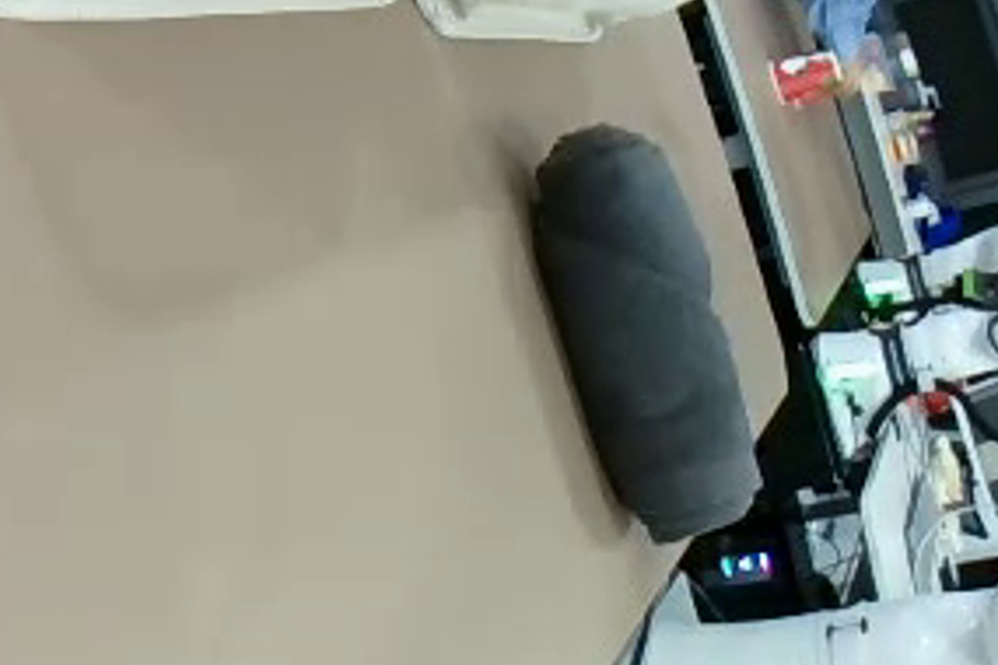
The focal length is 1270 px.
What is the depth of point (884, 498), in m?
2.231
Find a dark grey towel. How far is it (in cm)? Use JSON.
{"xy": [625, 267], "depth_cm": 60.3}
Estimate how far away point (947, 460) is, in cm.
284.8
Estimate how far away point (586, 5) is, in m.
0.639
